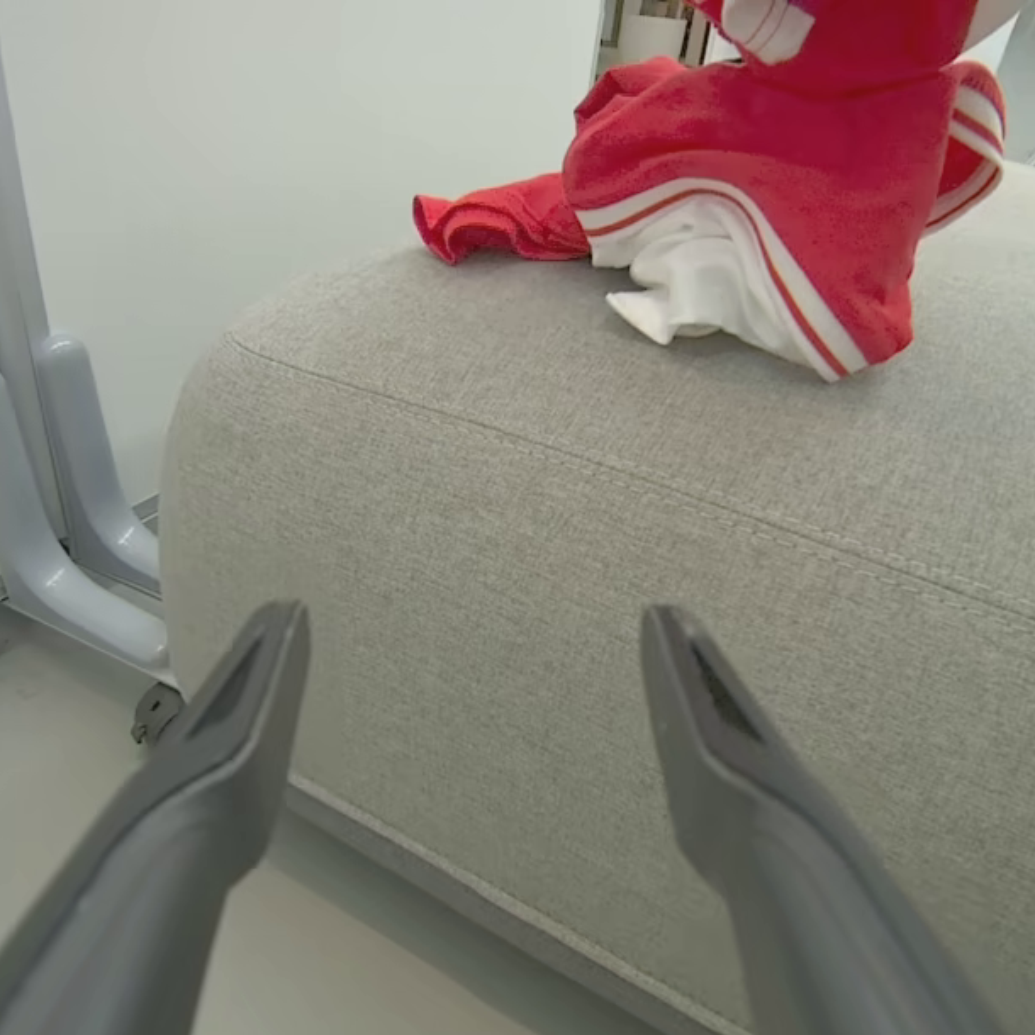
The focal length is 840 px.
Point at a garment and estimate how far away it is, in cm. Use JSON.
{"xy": [762, 172], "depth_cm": 29.3}
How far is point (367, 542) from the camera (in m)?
0.338
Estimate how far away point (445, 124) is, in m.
0.938
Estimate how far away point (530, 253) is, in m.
0.395
